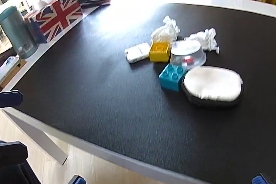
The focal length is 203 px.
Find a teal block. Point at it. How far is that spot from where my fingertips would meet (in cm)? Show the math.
Where the fingertips would meet: pixel (168, 177), depth ≈ 12.9 cm
Teal block: pixel (171, 77), depth ≈ 28.4 cm
Ahead = object depth − fingertip depth = 28.4 − 12.9 = 15.5 cm
Right of the fingertips ≈ 0.5 cm
Down from the fingertips ≈ -9.9 cm
Straight-line distance = √(ahead² + right² + down²) = √(15.5² + 0.5² + (-9.9)²) = 18.4 cm
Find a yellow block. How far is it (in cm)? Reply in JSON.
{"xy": [159, 51], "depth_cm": 32.7}
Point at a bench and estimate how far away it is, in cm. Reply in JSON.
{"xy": [135, 112], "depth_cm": 28.3}
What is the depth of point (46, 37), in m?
0.467
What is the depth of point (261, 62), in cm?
31.5
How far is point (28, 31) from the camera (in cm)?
42.4
